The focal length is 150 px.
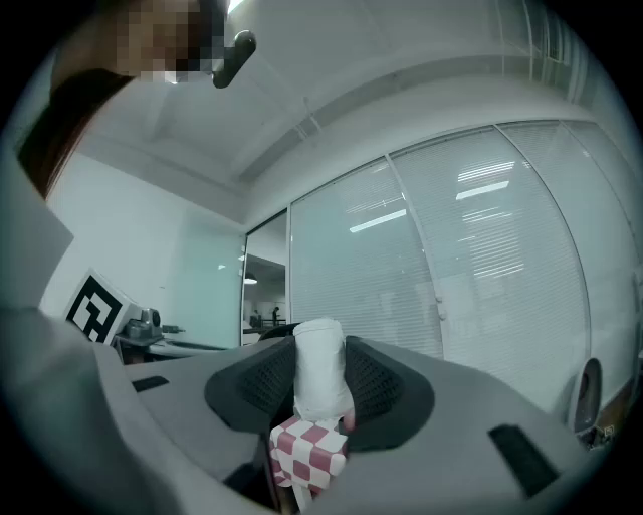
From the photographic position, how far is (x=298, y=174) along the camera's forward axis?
1703mm

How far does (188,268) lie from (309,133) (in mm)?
2353

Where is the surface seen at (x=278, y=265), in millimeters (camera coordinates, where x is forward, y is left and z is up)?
(1537, 458, -71)

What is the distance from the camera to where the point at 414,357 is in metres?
0.064

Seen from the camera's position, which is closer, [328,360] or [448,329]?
[328,360]

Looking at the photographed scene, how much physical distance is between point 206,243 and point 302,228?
1.229 m

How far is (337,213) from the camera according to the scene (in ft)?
4.043

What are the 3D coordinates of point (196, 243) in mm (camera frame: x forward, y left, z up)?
(1452, 1467, 167)

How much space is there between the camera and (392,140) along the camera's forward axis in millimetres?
1146

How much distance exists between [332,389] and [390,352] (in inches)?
2.21

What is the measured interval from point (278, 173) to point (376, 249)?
184.9cm

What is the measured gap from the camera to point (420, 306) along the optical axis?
738 millimetres

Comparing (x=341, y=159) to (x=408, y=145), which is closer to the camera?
(x=408, y=145)

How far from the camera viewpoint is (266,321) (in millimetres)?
1471

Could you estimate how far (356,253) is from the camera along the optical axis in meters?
1.042

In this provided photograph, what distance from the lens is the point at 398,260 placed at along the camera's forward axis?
876mm

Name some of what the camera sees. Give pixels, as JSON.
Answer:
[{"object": "checked cloth", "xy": [306, 453]}]

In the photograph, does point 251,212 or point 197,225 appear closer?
point 197,225
